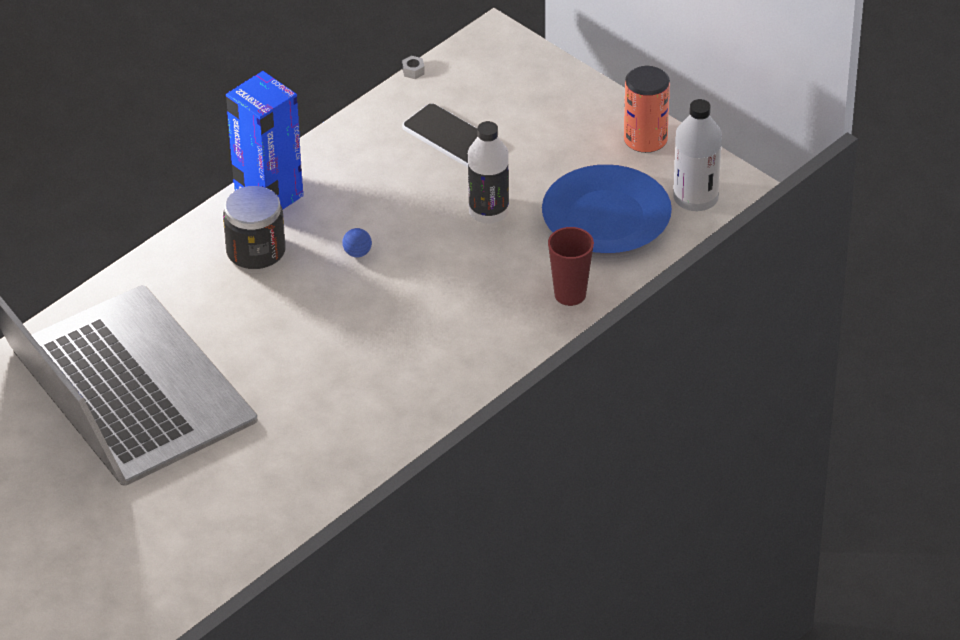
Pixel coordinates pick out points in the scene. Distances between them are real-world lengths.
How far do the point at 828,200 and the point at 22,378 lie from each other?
1.180m

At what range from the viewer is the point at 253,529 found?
448.0 centimetres

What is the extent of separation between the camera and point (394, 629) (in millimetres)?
4499

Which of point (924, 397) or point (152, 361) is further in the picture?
point (924, 397)

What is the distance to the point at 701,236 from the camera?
15.986 ft

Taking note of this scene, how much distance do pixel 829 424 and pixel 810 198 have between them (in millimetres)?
553

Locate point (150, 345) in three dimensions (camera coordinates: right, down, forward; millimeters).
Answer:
(-465, 36, 4711)

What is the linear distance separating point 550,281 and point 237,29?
2014 millimetres

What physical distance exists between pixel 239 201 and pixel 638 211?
23.18 inches

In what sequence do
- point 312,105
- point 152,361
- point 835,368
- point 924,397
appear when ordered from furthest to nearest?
point 312,105, point 924,397, point 835,368, point 152,361

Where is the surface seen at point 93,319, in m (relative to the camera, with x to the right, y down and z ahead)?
(-0.550, -0.001, 4.749)

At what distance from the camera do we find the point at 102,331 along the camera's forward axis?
4730 millimetres

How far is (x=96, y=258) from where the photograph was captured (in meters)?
6.202

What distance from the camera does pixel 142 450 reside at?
14.983 feet

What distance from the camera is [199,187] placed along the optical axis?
6.336 metres

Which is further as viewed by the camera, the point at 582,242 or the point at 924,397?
the point at 924,397

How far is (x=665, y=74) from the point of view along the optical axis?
16.215 ft
